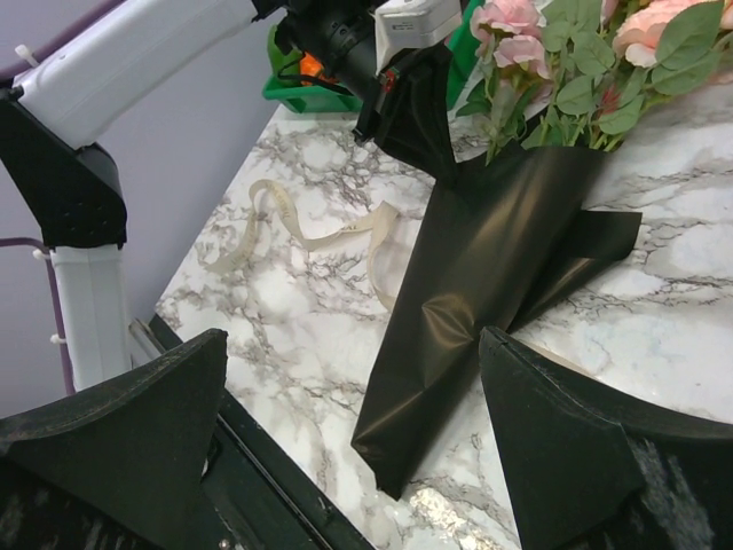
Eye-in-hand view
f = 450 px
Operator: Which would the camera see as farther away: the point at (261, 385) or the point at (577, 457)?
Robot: The point at (261, 385)
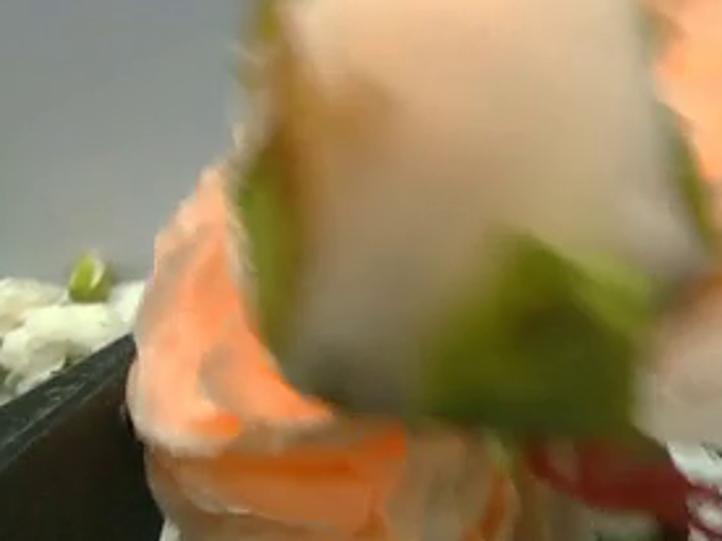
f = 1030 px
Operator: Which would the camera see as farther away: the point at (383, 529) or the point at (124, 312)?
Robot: The point at (124, 312)
